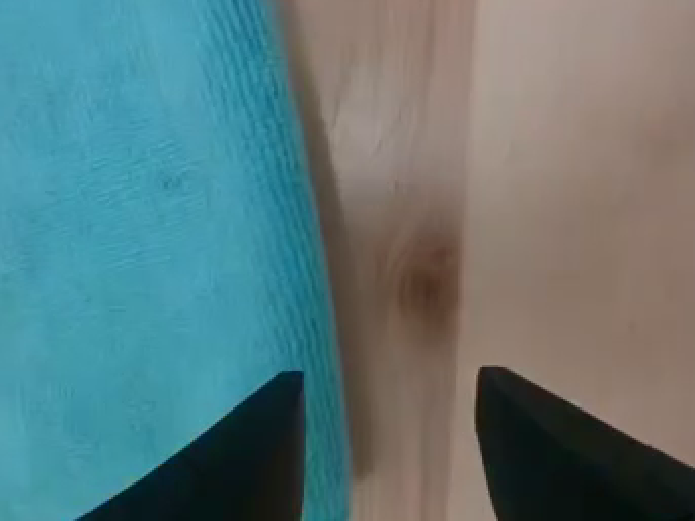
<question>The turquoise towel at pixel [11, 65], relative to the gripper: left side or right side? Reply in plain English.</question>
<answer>Relative to the end effector, the turquoise towel at pixel [11, 65] falls on the left.</answer>
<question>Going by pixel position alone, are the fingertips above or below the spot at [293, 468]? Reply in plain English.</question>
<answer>The fingertips appear above the spot at [293, 468] in the shot.</answer>
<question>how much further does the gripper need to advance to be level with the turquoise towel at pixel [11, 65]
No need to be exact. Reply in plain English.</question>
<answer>For the fingertips to be even with the turquoise towel at pixel [11, 65], the arm must advance 3 inches.</answer>
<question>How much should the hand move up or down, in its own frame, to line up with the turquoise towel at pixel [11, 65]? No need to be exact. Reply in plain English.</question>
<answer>For the arm to point straight at the turquoise towel at pixel [11, 65], its up/down shift in the gripper's own frame is 2 inches up.</answer>
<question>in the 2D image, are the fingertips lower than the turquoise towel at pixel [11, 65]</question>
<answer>Yes.</answer>
